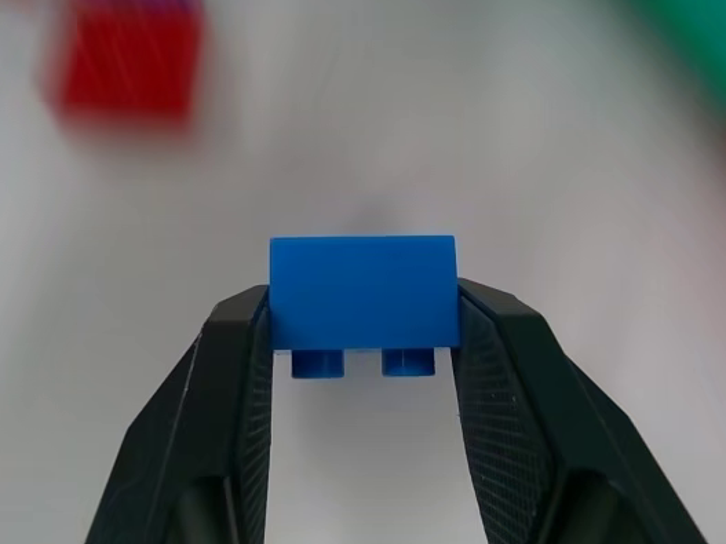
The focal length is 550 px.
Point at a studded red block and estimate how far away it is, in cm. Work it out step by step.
Position in the image: (131, 59)
Edges: (65, 57), (196, 63)
Span in the image = sqrt((196 - 65)^2 + (63 - 57)^2) = 131 px
Physical span: about 3.0 cm
Distance from the camera = focal length * physical span / span in the image = 550 * 3.0 / 131 = 12.6 cm
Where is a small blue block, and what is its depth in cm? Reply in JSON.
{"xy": [413, 362], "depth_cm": 9.1}
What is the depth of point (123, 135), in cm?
12.1
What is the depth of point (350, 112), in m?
0.127
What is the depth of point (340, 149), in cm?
12.4
